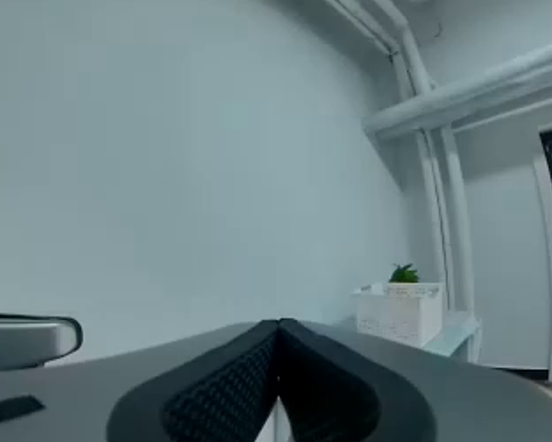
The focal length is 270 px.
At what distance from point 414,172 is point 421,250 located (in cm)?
66.5

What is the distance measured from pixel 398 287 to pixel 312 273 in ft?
1.446

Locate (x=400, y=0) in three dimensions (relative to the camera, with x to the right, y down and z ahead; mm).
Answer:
(1178, -2021, 1850)

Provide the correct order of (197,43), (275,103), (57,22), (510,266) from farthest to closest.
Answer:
(510,266), (275,103), (197,43), (57,22)

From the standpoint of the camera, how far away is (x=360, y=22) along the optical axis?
62.52 inches

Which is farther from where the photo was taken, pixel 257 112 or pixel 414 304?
pixel 257 112

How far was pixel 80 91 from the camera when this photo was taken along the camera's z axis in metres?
0.747

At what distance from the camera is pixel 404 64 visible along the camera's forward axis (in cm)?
183.6

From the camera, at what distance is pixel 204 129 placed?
1056 millimetres

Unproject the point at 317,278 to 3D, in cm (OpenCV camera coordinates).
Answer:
(21.6, 30.3, 139.3)

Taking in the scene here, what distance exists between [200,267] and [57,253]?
19.37 inches

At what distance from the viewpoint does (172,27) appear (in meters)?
0.975

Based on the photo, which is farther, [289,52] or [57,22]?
[289,52]

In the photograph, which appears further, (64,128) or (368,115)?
(368,115)

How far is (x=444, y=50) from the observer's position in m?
1.678

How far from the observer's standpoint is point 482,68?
1.481m

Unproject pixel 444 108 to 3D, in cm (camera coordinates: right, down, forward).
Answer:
(117.9, -75.2, 156.1)

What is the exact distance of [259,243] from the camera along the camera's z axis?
3.877 ft

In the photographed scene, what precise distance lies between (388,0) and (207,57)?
54.76 inches

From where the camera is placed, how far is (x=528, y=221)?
1.462 m

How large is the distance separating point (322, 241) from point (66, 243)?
116.2cm

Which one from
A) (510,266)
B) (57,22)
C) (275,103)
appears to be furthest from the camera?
(510,266)

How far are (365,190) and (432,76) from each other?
1.141 meters
